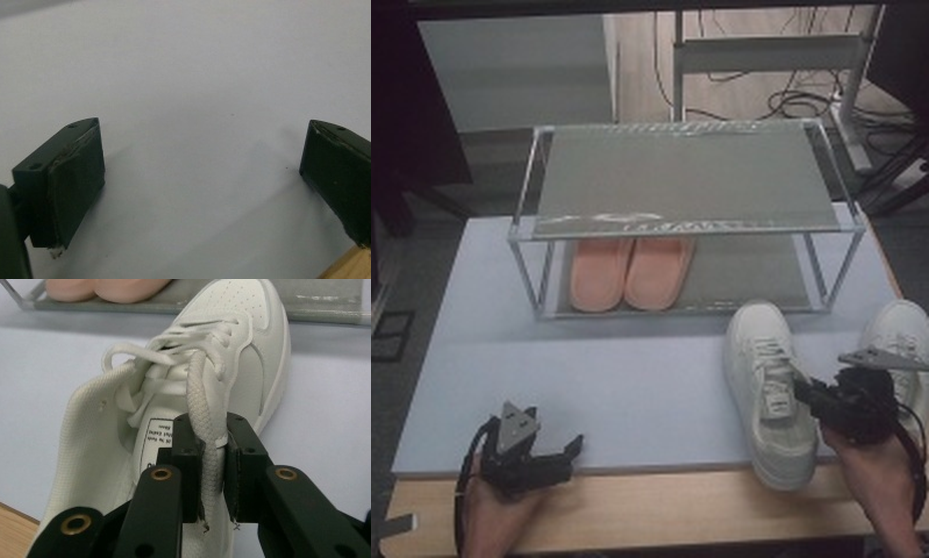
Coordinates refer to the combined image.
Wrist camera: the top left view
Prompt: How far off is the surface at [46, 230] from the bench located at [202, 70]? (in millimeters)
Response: About 107 millimeters, straight-line.

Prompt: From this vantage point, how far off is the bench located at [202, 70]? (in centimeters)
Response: Roughly 13.8 centimeters.

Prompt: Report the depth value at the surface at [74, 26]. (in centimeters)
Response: It's 15.9 centimeters away.

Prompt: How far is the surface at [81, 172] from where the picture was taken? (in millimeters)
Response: 73 millimeters, roughly.

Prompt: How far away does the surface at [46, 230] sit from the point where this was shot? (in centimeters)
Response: The depth is 6.1 centimeters.

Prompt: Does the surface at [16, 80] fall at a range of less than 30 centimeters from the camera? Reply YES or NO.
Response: YES

